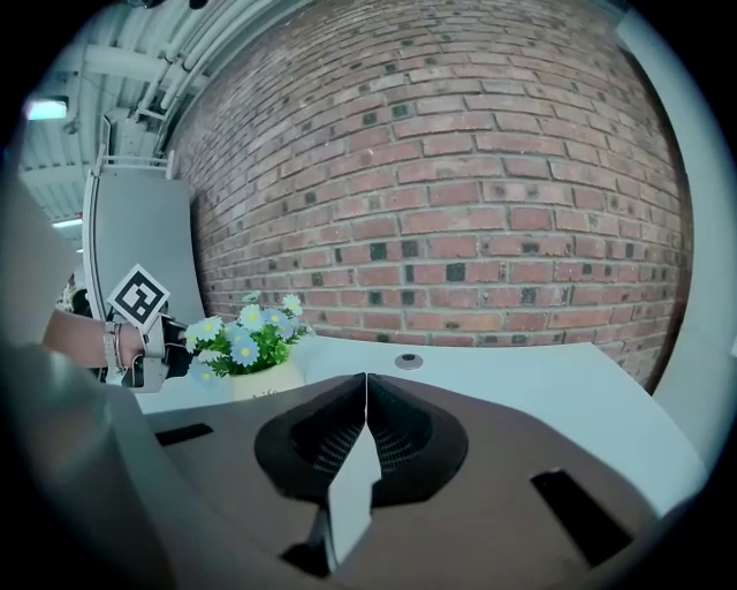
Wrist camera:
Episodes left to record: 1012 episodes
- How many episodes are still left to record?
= There are 1012 episodes left to record.
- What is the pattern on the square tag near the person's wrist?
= Black and white blocky marker
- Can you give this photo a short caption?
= A potted bunch of pale daisy-like flowers sits on a white table beside a brick wall, with a gripper in front.
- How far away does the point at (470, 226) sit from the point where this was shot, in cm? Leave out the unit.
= 33.6
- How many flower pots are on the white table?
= There is one flower pot on the table.
